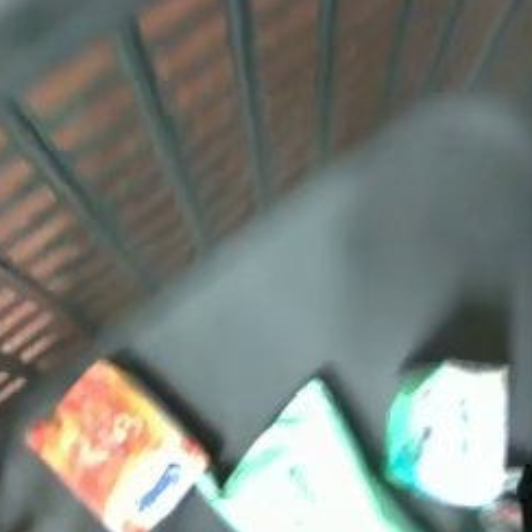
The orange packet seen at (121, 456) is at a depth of 32.7 centimetres.
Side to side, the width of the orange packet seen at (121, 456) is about 7.1 centimetres.
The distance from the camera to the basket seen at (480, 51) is 34.3 centimetres.
